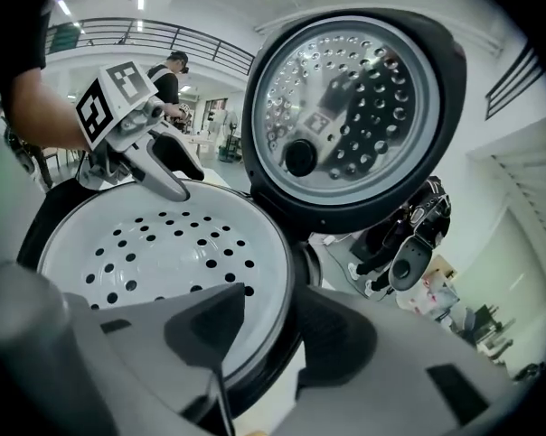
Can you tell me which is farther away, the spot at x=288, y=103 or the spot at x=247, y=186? spot at x=247, y=186
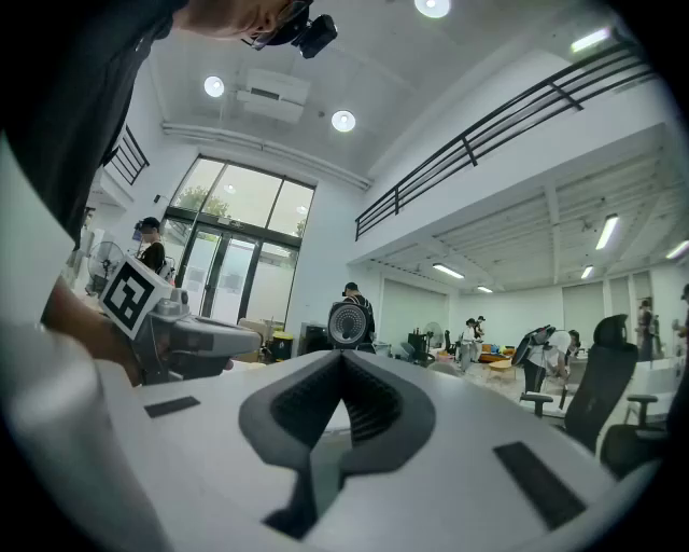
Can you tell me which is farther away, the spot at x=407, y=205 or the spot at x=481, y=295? spot at x=481, y=295
